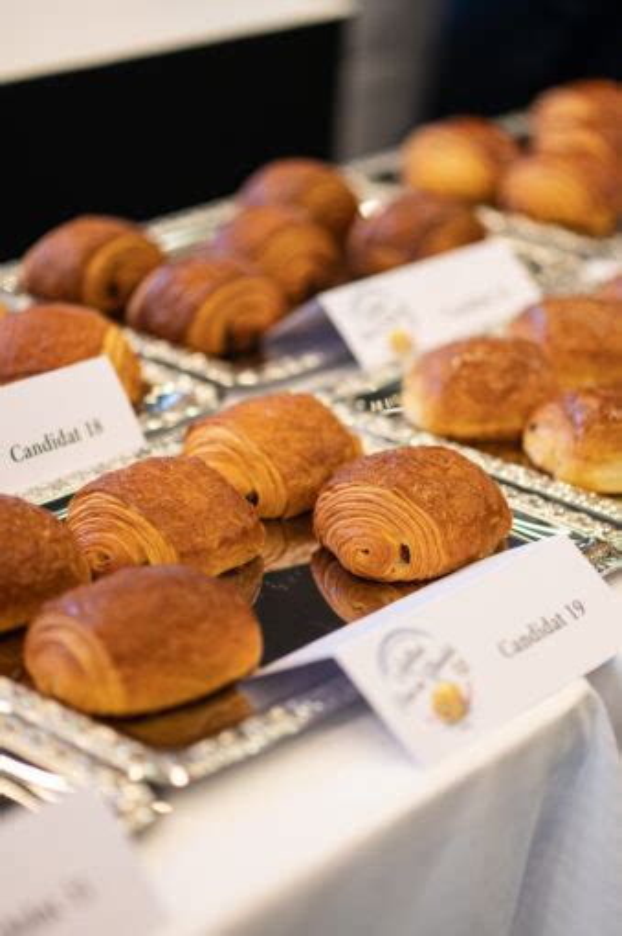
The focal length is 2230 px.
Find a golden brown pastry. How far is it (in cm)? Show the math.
Pixel: (142, 641)
Edge pixels: (24, 657), (257, 624)
Span in the image = √((257 - 24)² + (657 - 624)²) = 235 px
Actual span ≈ 10.5 cm
Depth = focal length × actual span / span in the image = 2230 × 10.5 / 235 = 99.6 cm
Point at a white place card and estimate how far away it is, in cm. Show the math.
Pixel: (430, 301)
Edge pixels: (336, 327), (527, 274)
Span in the image = √((527 - 336)² + (327 - 274)²) = 198 px
Actual span ≈ 12.6 cm
Depth = focal length × actual span / span in the image = 2230 × 12.6 / 198 = 141.9 cm
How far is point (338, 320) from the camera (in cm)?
137.6
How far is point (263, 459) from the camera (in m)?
1.166
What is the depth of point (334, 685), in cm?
101.9
